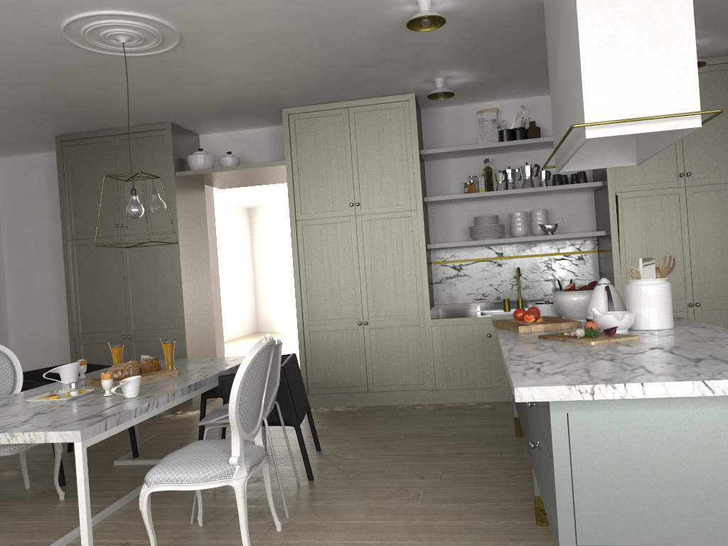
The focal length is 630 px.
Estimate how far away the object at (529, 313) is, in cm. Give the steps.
Endpoints: (513, 314), (540, 313)
True size ≈ 13.0 cm
Size in the image = √((540 - 513)² + (314 - 313)²) = 27 px
Distance from the camera = focal length × true size / size in the image = 630 × 13.0 / 27 = 303.3 cm
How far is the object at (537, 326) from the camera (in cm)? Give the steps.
Endpoints: (495, 326), (580, 321)
True size ≈ 41.0 cm
Size in the image = √((580 - 495)² + (326 - 321)²) = 85 px
Distance from the camera = focal length × true size / size in the image = 630 × 41.0 / 85 = 303.9 cm
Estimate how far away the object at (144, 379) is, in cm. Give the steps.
Endpoints: (84, 384), (178, 373)
True size ≈ 47.4 cm
Size in the image = √((178 - 84)² + (384 - 373)²) = 95 px
Distance from the camera = focal length × true size / size in the image = 630 × 47.4 / 95 = 314.3 cm
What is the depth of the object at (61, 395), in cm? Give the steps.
Endpoints: (28, 400), (94, 389)
True size ≈ 29.8 cm
Size in the image = √((94 - 28)² + (400 - 389)²) = 67 px
Distance from the camera = focal length × true size / size in the image = 630 × 29.8 / 67 = 280.2 cm
